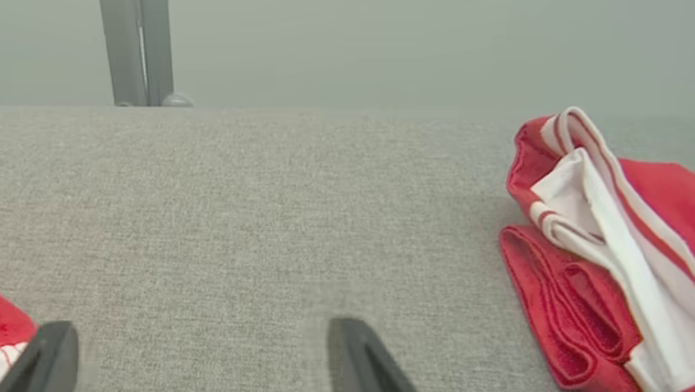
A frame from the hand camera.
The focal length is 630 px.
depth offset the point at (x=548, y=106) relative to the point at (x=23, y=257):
46.5 centimeters
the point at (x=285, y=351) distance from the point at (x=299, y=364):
0.7 centimeters
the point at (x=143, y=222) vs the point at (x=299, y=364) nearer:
the point at (x=299, y=364)
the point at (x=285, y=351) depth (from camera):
21.8 centimeters
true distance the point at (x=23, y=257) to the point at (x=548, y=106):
57.5 centimeters
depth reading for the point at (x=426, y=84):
68.5 centimeters
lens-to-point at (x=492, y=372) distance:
22.6 centimeters
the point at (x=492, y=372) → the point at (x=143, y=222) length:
15.2 centimeters
